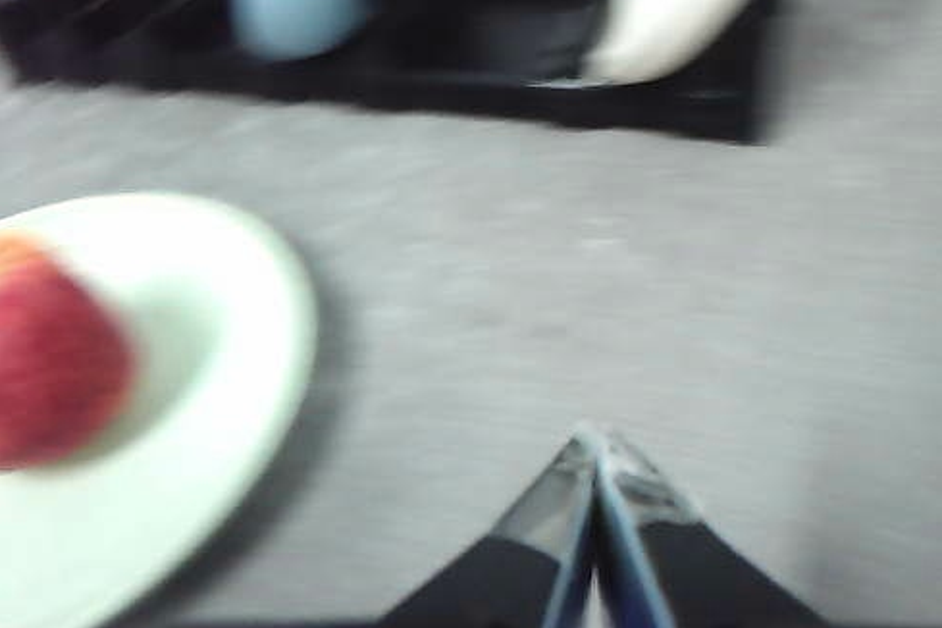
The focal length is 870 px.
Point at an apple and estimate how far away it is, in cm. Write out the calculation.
Position in the image: (49, 357)
Edge pixels: (50, 257), (50, 459)
Apparent size = 459 − 257 = 202 px
Real size ≈ 6.5 cm
Depth = focal length × real size ÷ apparent size = 870 × 6.5 ÷ 202 = 28.0 cm
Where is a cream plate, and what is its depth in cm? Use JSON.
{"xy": [74, 536], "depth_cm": 28.1}
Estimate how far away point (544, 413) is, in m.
0.30
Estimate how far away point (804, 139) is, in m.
0.38
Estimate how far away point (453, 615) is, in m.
0.08
